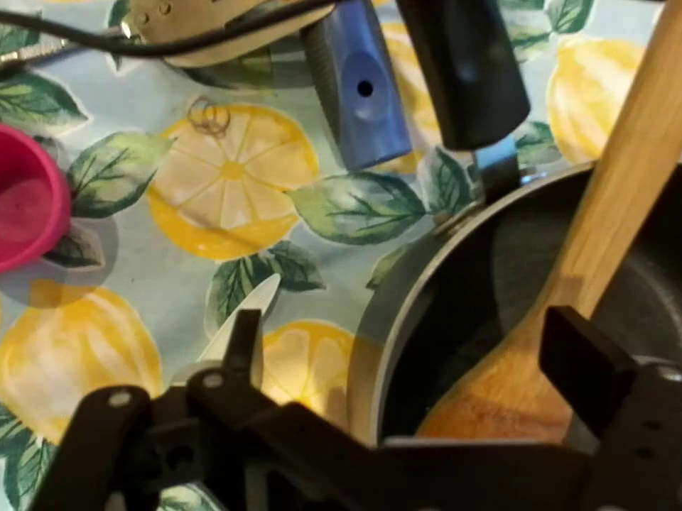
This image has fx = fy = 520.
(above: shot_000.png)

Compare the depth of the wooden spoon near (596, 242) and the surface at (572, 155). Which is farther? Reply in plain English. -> Checking the wooden spoon near (596, 242) against the surface at (572, 155), the farther from the camera turns out to be the surface at (572, 155).
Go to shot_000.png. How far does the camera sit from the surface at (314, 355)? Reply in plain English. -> The surface at (314, 355) appears at a camera distance of 9.5 inches.
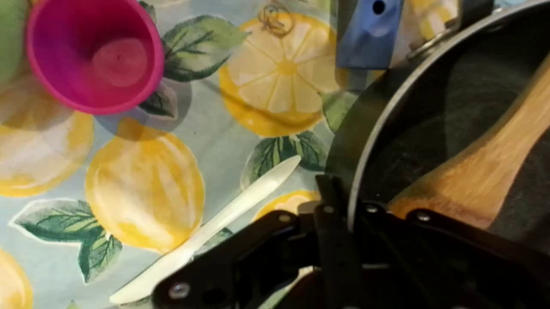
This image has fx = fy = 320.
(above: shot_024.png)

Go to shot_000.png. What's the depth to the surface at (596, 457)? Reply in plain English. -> From where the picture was taken, the surface at (596, 457) is about 3.2 inches away.
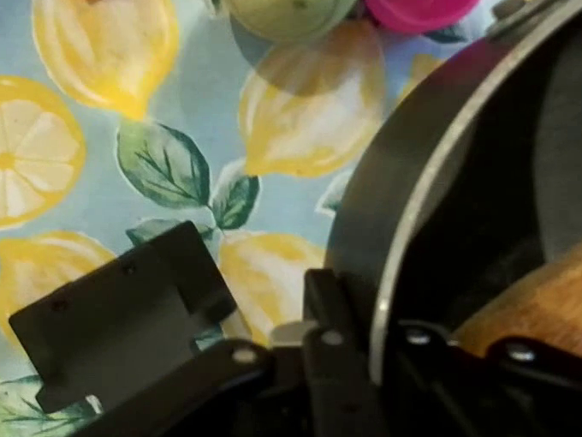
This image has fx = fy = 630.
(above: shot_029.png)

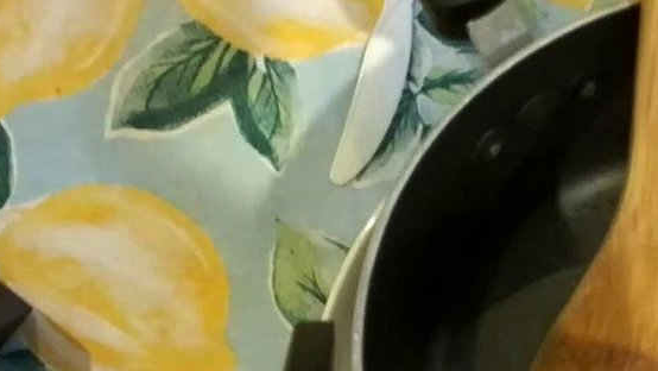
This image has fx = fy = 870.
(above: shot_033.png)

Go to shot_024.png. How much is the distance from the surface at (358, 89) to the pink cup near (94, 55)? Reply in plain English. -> A string stretched from the surface at (358, 89) to the pink cup near (94, 55) would measure 6.1 inches.
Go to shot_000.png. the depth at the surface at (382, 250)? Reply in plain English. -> The surface at (382, 250) sits 9.7 inches from the camera.
